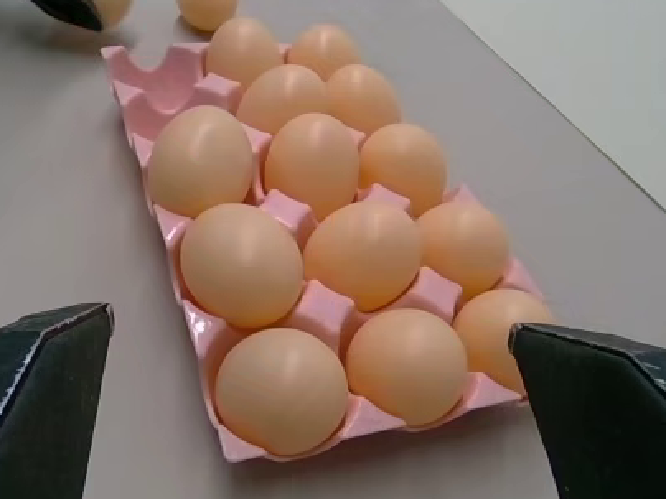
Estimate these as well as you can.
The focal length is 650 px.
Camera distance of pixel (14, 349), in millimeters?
68 millimeters
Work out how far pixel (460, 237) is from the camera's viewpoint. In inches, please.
10.3 inches
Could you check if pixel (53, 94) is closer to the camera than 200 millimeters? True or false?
false
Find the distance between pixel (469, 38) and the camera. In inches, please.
19.3 inches
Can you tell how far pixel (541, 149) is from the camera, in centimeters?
39.5 centimeters
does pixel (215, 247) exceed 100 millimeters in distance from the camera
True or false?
true
